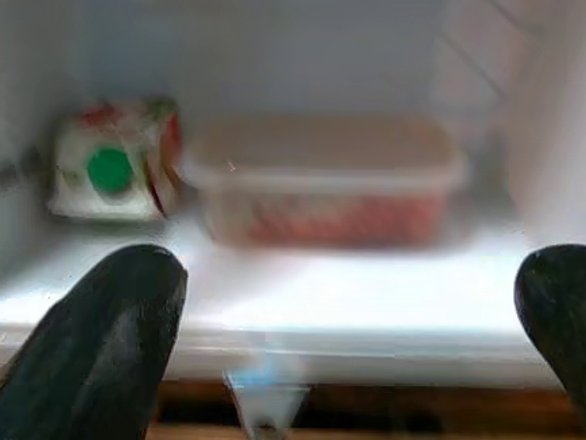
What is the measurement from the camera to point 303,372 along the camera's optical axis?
11.84 inches

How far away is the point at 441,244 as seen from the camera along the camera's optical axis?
0.370 metres

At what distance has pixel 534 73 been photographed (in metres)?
0.391

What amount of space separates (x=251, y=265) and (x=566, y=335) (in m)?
0.280

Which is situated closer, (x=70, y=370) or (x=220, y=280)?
(x=70, y=370)

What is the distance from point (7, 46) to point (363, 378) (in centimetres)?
29.4

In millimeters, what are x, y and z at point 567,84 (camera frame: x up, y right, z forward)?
(85, 173, 338)

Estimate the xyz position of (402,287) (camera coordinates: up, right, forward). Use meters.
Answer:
(-0.042, 0.068, 0.338)

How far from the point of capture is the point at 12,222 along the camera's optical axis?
0.350 metres

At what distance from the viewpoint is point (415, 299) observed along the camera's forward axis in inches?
12.93

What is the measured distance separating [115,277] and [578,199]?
1.009 ft

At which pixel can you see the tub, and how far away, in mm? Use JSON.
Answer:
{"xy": [322, 180], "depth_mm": 342}

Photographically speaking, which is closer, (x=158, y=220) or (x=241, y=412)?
(x=241, y=412)

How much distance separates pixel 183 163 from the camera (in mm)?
355

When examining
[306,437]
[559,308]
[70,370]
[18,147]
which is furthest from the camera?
[18,147]

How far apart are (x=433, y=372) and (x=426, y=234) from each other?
3.79 inches

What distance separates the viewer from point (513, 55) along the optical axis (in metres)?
0.406

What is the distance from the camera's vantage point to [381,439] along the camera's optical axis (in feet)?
0.946
